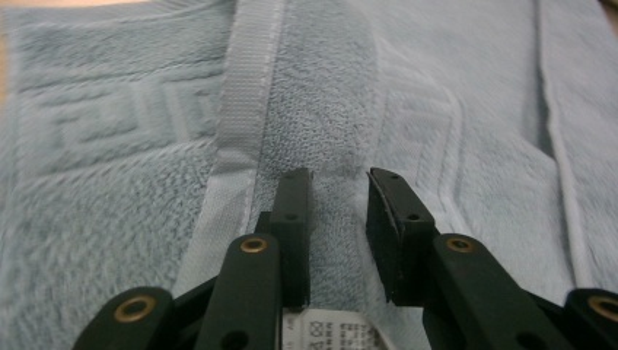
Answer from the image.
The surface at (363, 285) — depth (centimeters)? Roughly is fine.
~9 centimeters.
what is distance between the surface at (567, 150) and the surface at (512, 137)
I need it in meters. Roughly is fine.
~0.03 meters.
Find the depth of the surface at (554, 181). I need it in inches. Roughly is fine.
~7 inches.
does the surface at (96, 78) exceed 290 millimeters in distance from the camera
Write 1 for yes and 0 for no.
0
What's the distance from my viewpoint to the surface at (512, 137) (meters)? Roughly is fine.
~0.18 meters.
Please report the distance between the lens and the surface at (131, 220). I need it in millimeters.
~91 millimeters.
